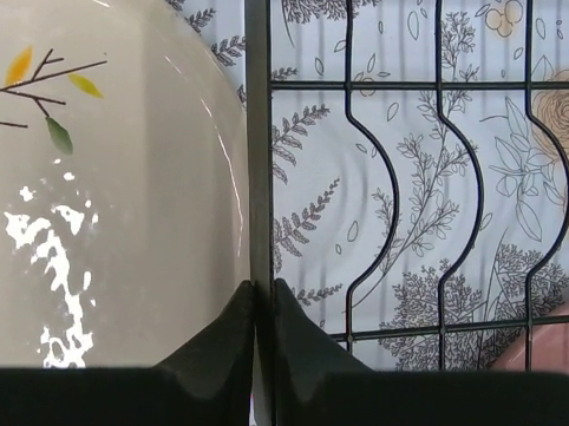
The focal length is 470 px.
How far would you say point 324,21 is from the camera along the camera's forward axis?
0.608 feet

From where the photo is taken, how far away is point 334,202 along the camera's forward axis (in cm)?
18.9

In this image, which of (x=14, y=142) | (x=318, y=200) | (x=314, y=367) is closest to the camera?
(x=314, y=367)

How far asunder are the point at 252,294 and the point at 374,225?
80mm

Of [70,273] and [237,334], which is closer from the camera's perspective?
[237,334]

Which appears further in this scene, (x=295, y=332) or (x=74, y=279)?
(x=74, y=279)

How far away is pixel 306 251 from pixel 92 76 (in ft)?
0.338

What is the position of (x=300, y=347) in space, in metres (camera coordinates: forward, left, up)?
(0.089, -0.003, -0.026)

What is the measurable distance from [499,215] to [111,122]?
16.2 cm

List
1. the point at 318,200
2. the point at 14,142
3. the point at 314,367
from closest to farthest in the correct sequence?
the point at 314,367 < the point at 14,142 < the point at 318,200

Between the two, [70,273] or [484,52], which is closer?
[70,273]

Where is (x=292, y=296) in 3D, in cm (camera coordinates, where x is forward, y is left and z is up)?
(12.6, -0.2, -2.3)

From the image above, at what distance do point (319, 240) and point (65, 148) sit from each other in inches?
3.98

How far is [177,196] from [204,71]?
0.047 metres

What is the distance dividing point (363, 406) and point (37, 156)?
16.1cm

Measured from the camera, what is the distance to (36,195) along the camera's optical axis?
0.161m

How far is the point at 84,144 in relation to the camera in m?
0.163

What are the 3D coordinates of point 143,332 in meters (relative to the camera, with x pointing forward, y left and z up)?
(0.172, 0.053, -0.045)

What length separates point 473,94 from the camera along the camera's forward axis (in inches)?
7.78

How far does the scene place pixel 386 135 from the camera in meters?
0.192

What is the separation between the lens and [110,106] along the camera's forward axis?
0.541ft

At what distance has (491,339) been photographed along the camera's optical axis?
0.203m

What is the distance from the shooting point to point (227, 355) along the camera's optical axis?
85 mm
